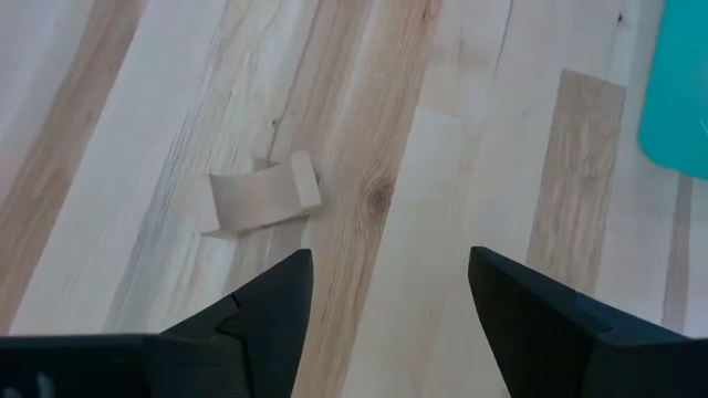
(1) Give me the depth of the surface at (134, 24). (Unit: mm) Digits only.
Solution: 214
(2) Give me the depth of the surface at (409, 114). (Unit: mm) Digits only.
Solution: 221
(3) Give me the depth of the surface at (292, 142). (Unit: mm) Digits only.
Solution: 212
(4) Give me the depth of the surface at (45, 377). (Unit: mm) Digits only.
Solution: 37
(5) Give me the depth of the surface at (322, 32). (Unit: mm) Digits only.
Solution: 224
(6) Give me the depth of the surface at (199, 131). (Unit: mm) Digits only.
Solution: 208
